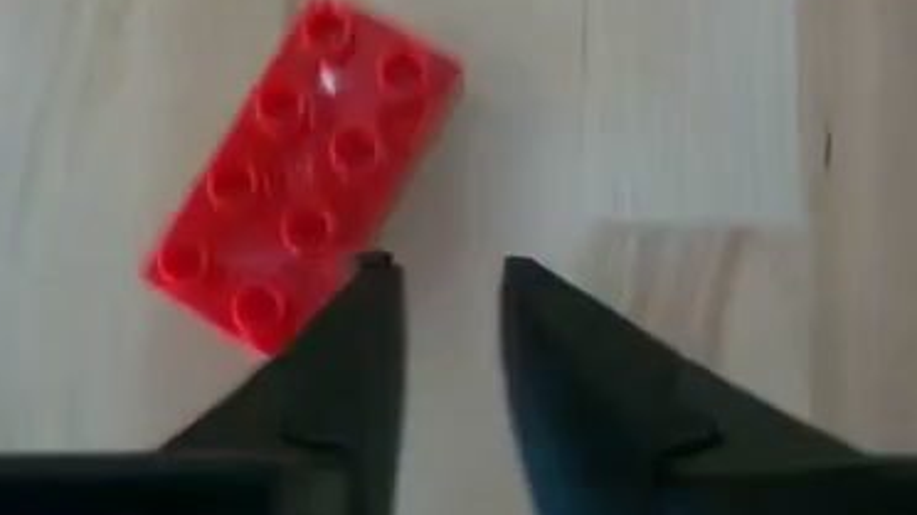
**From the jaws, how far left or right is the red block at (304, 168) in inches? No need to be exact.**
About 1in to the left, I think.

